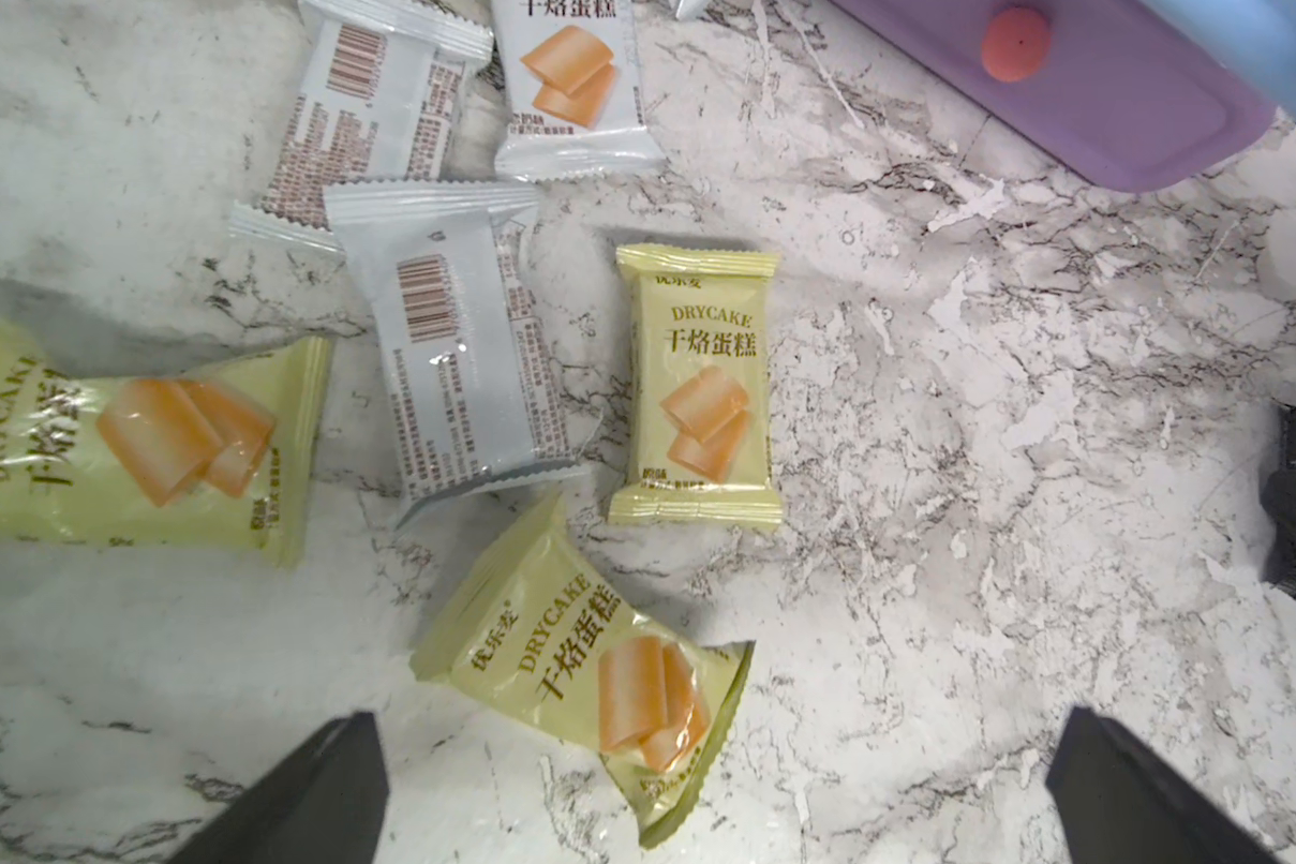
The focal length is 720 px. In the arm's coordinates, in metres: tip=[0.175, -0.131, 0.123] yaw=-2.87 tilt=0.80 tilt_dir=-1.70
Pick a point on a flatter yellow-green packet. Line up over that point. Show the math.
Flatter yellow-green packet: pixel (539, 642)
Spot straight below the gripper: (565, 651)
Gap right in the image ≈ -0.007 m
Gap up in the image ≈ 0.002 m
Image right, in the arm's axes = (cos(yaw), sin(yaw)) = (cos(-2.87), sin(-2.87)) = (-0.963, -0.268)
Image up, in the arm's axes = (-sin(yaw), cos(yaw)) = (0.268, -0.963)
Move = gap right × image right + gap up × image up = -0.007 × (-0.963, -0.268) + 0.002 × (0.268, -0.963) = (0.007, 0.000) m
Target = tip + move = (0.175, -0.131) + (0.007, 0.000) = (0.182, -0.131) m
Distance to move = √(0.007² + 0.000²) = 0.007 m
Lined up to begin with (within 0.02 m)? 0.007 < 0.02, so yes
